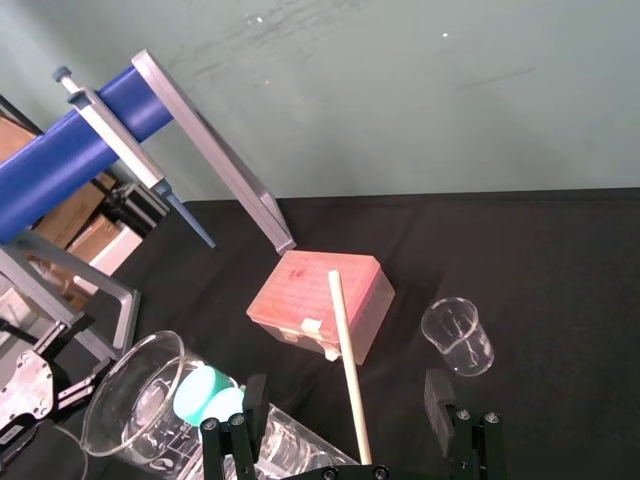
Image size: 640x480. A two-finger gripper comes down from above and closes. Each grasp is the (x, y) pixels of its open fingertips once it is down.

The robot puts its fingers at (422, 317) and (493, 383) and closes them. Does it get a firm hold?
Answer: Yes

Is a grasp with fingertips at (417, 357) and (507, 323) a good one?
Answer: Yes

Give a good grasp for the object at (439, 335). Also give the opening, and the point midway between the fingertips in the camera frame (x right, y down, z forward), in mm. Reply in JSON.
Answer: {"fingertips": [[424, 360], [500, 321]], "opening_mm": 61, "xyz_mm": [101, 70, 287]}

